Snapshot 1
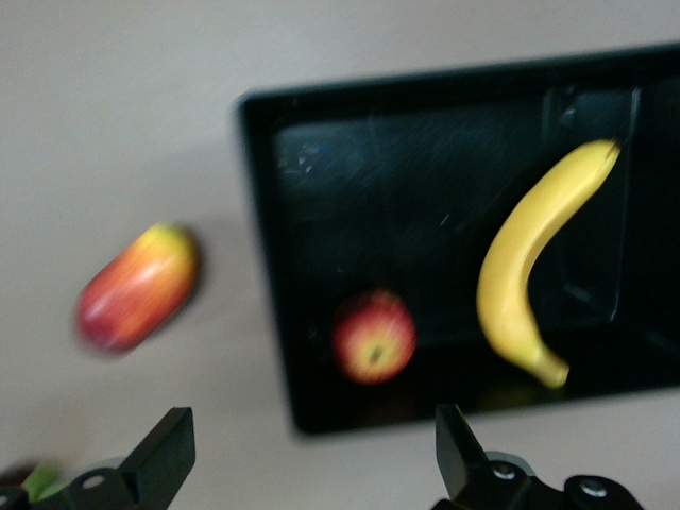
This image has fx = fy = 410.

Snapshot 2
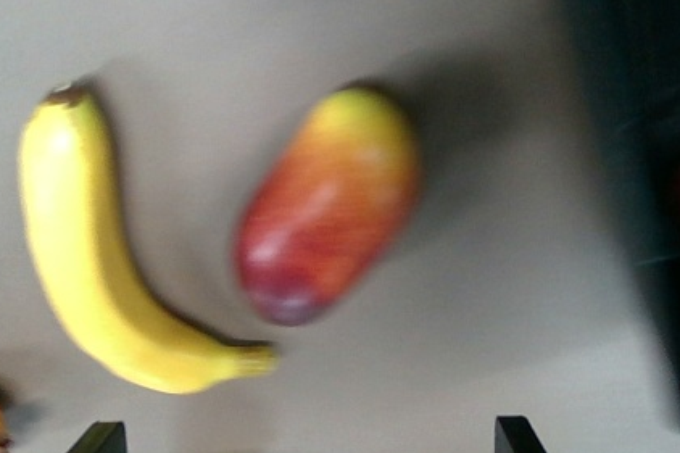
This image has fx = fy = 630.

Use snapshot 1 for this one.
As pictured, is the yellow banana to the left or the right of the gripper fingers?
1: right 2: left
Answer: 1
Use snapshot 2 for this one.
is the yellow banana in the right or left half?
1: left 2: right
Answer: 1
